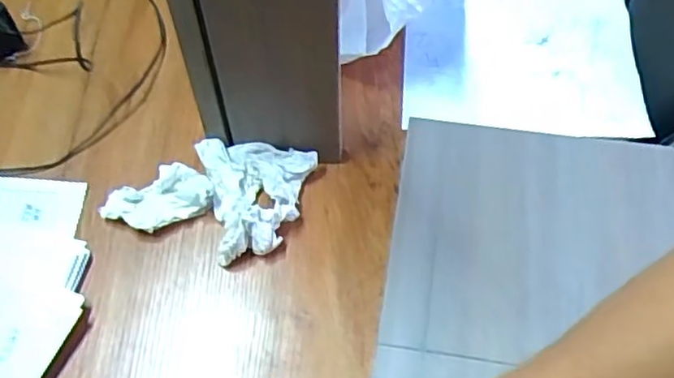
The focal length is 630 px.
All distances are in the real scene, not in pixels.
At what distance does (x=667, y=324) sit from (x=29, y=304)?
406mm

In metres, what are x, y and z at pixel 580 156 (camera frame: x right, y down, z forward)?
(0.191, -0.026, 0.493)

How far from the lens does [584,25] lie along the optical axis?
0.591 m

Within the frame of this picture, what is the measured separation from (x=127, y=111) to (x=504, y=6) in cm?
36.9

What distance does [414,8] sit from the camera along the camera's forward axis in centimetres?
50.3

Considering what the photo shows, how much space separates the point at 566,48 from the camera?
0.579 meters

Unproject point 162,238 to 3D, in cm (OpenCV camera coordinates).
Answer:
(-13.7, 3.8, 48.8)

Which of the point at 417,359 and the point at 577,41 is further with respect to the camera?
the point at 577,41

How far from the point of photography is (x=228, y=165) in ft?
1.638

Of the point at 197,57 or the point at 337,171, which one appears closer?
the point at 197,57

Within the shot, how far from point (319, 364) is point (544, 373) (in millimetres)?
178

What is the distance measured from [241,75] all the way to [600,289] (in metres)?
0.294

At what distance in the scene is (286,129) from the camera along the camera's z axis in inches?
19.50

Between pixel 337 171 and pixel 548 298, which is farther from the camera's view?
pixel 337 171

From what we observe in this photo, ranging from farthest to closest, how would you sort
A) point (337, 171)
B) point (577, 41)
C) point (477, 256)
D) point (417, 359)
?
point (577, 41) > point (337, 171) > point (477, 256) > point (417, 359)

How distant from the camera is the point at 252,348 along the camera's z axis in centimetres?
44.4

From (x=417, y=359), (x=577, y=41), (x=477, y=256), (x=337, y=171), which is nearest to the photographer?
(x=417, y=359)

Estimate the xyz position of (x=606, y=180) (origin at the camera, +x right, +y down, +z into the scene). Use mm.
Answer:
(205, -6, 476)

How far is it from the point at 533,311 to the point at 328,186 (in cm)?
18.4

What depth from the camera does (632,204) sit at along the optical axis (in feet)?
1.515

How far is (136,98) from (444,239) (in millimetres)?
302

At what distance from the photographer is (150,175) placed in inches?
20.64

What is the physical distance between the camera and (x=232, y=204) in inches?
19.06
